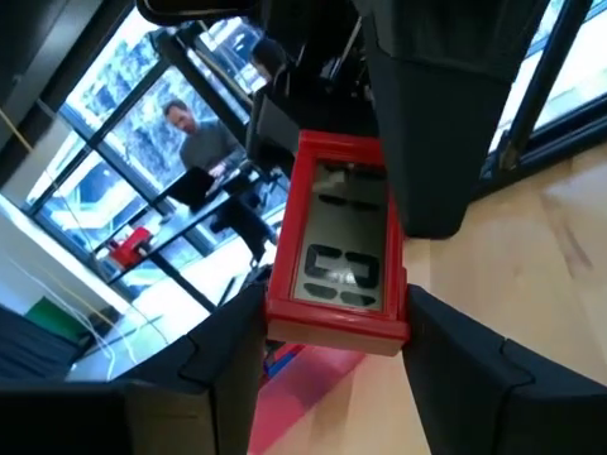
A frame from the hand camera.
Point (84,168) sits 419 cm from the camera.
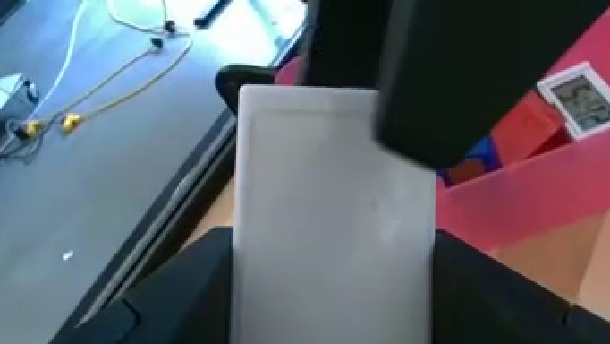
Point (229,282) sits 9 cm from the camera.
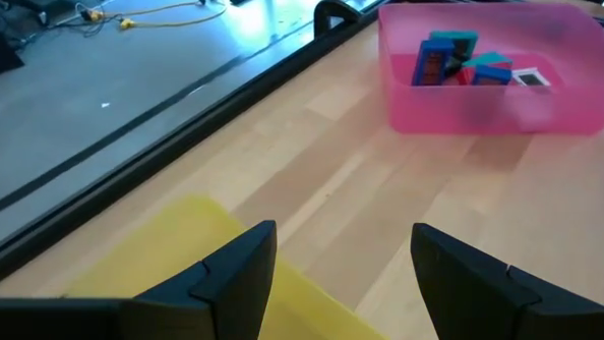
Point (334,99) sits 42 cm from the camera.
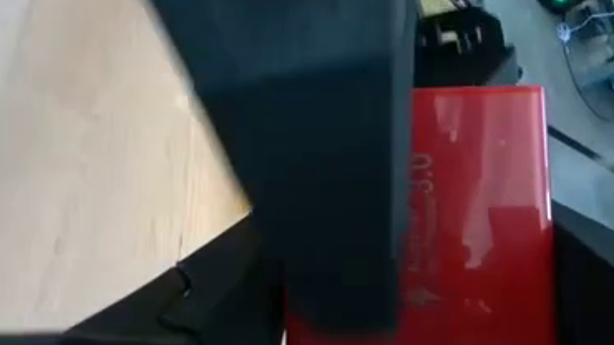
Point (438,53) sits 15 cm from the camera.
